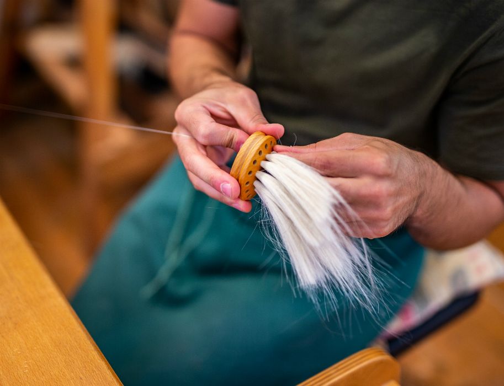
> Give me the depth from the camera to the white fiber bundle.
62.2 cm
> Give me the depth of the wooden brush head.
63.8 cm
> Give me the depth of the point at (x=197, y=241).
92.7 cm
